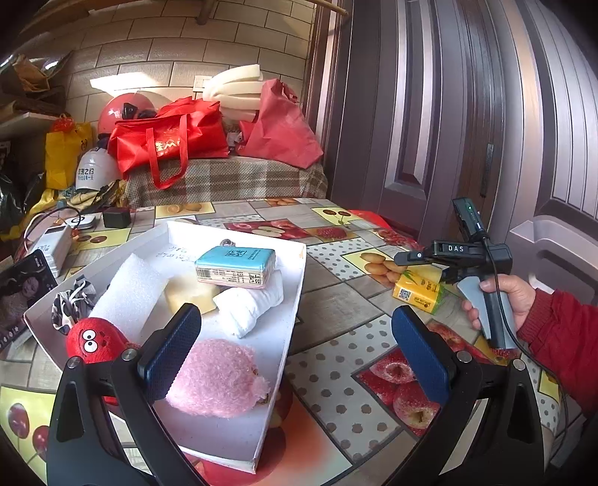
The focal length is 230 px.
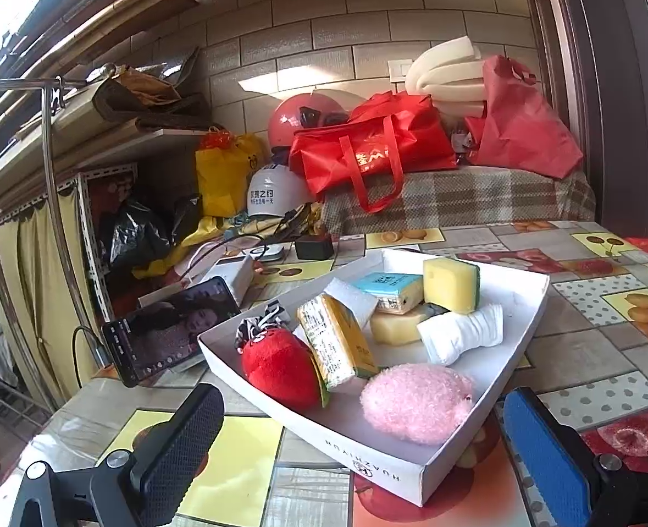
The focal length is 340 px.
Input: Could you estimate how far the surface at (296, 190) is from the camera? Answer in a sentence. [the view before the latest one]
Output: The camera sees the surface at (296, 190) at a depth of 81.4 centimetres.
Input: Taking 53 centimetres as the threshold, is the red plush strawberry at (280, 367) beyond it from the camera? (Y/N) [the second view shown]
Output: N
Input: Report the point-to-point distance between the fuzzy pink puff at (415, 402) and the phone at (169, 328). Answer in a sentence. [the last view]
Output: The Euclidean distance from the fuzzy pink puff at (415, 402) to the phone at (169, 328) measures 27.1 centimetres.
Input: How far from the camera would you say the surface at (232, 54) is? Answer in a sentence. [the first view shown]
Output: The range from the camera to the surface at (232, 54) is 79.1 centimetres.
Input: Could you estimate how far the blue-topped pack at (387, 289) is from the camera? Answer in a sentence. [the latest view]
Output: The distance between the lens and the blue-topped pack at (387, 289) is 31.6 centimetres.
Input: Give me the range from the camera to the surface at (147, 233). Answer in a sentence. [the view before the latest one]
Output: The z-distance from the camera to the surface at (147, 233) is 30.5 centimetres.
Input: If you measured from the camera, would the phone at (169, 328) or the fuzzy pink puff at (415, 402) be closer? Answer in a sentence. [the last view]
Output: Depth-wise, of the phone at (169, 328) and the fuzzy pink puff at (415, 402), the nearer is the fuzzy pink puff.
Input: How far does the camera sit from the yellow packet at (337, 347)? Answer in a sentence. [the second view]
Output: The distance between the lens and the yellow packet at (337, 347) is 22.6 centimetres.
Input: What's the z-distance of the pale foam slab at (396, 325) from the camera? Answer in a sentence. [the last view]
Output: The range from the camera to the pale foam slab at (396, 325) is 30.4 centimetres.
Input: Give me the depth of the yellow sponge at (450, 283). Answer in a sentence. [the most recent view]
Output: From where the picture was taken, the yellow sponge at (450, 283) is about 27.1 centimetres away.
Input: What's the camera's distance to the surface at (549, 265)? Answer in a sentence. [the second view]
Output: The depth of the surface at (549, 265) is 43.7 centimetres.
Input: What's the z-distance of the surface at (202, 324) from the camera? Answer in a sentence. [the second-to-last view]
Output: From where the picture was taken, the surface at (202, 324) is about 21.2 centimetres away.
